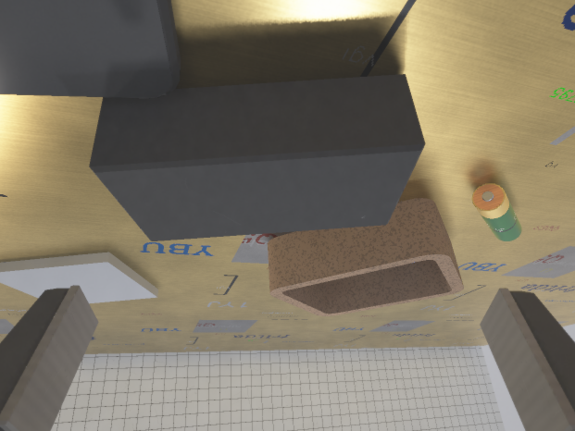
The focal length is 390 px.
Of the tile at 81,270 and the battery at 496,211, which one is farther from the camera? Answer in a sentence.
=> The farther one is the tile.
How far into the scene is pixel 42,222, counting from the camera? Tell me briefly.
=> Somewhere near 19.0 centimeters.
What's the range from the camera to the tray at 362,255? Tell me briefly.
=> Maybe 19.5 centimeters.
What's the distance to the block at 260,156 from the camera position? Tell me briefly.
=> 10.7 centimeters, roughly.
